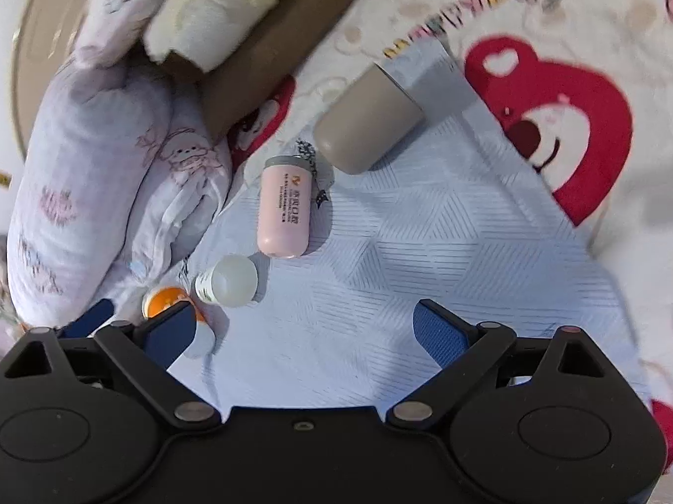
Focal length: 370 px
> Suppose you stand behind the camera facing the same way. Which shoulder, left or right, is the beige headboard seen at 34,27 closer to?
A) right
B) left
B)
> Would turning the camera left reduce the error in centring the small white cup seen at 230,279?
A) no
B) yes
B)
